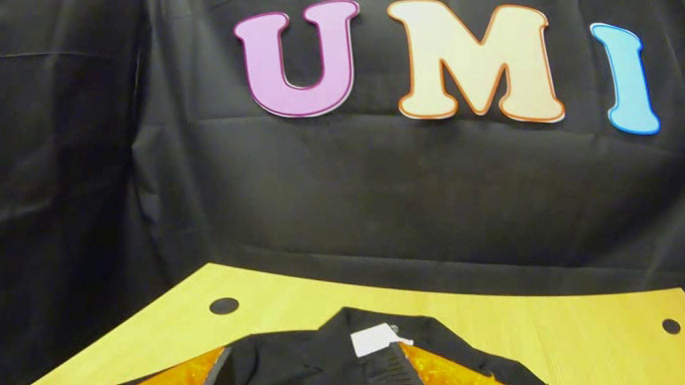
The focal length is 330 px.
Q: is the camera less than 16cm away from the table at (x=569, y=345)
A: no
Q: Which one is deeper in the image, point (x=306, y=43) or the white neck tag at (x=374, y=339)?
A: point (x=306, y=43)
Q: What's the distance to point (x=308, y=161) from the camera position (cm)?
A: 74.9
